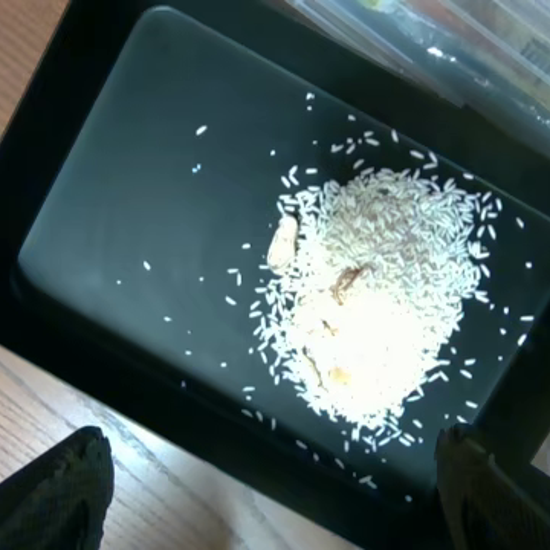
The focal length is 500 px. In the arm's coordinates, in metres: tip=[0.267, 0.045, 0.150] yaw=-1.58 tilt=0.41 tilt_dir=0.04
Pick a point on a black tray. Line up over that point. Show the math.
Black tray: pixel (135, 211)
Spot straight below the gripper: (274, 328)
Offset right in the picture ≈ -0.072 m
Offset up in the picture ≈ 0.058 m
Picture right, in the arm's axes = (cos(yaw), sin(yaw)) = (cos(-1.58), sin(-1.58)) = (-0.009, -1.000)
Picture up, in the arm's axes = (-sin(yaw), cos(yaw)) = (1.000, -0.009)
Move = offset right × picture right + offset up × picture up = -0.072 × (-0.009, -1.000) + 0.058 × (1.000, -0.009) = (0.059, 0.071) m
New position = tip + move = (0.267, 0.045) + (0.059, 0.071) = (0.326, 0.116) m
Length of the move = √(0.059² + 0.071²) = 0.092 m
Lined up before moving (within 0.02 m)? 0.092 ≥ 0.02, so no
